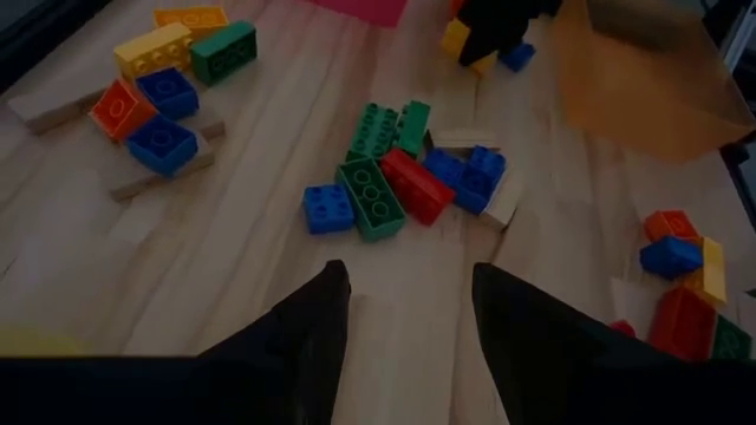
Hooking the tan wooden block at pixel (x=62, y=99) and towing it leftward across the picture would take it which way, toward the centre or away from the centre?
away from the centre

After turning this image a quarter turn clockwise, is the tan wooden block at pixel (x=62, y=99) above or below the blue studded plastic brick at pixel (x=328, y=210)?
above

